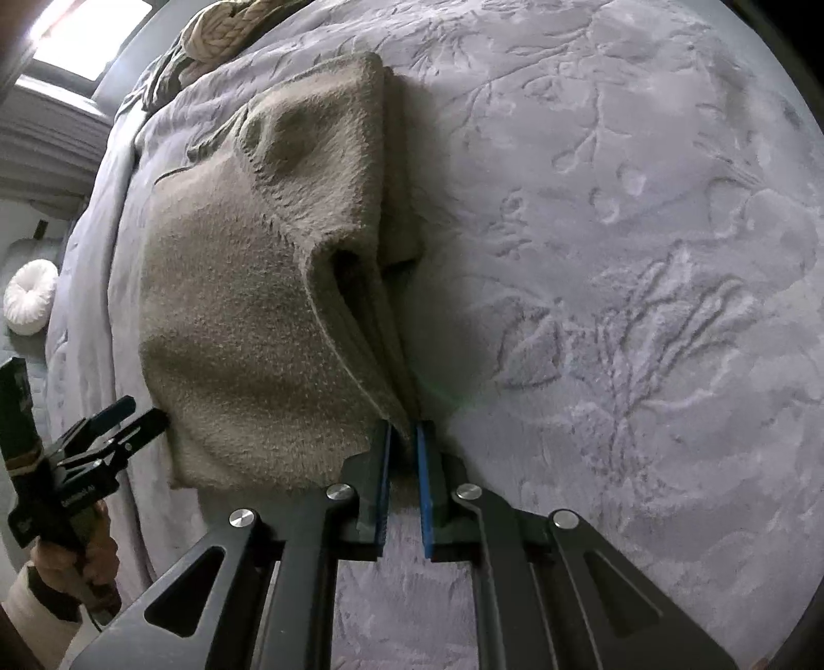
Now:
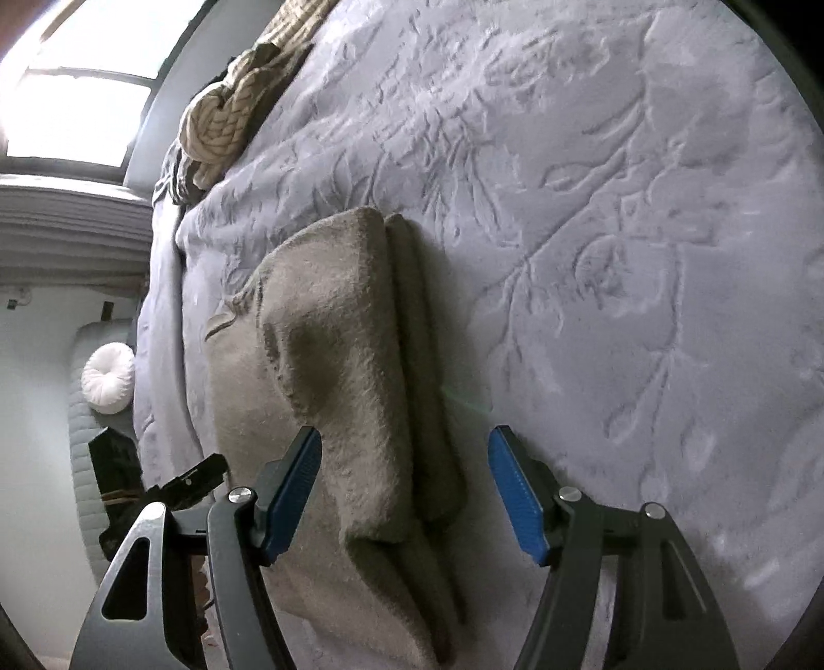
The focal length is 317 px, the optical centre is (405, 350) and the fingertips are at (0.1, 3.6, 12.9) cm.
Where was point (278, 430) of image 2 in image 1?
[229, 211]
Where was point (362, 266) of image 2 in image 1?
[365, 75]
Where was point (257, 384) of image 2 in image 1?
[215, 186]
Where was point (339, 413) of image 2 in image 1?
[307, 172]
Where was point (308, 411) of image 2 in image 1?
[271, 180]
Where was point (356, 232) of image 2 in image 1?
[362, 60]
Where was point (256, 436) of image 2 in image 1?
[198, 231]
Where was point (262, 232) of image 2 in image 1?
[250, 94]
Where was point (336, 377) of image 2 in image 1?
[316, 143]
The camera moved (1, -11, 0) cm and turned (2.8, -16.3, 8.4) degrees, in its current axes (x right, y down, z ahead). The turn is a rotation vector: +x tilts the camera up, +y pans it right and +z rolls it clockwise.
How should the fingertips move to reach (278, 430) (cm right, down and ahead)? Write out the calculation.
Match in image 1: (229, 211)
Lens distortion: too large to triangulate
Depth: about 18.8 cm
Right of the camera: about -8.2 cm
Down from the camera: about 5.1 cm
Offset = (right, down, depth) - fingertips = (-8.2, 5.1, 18.8) - (0.1, 3.6, 12.9) = (-8.3, 1.5, 5.9) cm
Is that point where the fingertips would close? no
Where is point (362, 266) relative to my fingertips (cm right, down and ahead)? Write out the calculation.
Match in image 1: (365, 75)
Lens distortion: too large to triangulate
Depth: about 14.5 cm
Right of the camera = (x - centre x) * depth / focal length = (362 - 405) * 14.5 / 317 = -2.0 cm
Down from the camera = (y - centre y) * depth / focal length = (266 - 350) * 14.5 / 317 = -3.8 cm
Offset = (right, down, depth) - fingertips = (-2.0, -3.8, 14.5) - (0.1, 3.6, 12.9) = (-2.1, -7.4, 1.6) cm
Is that point where the fingertips would close? no
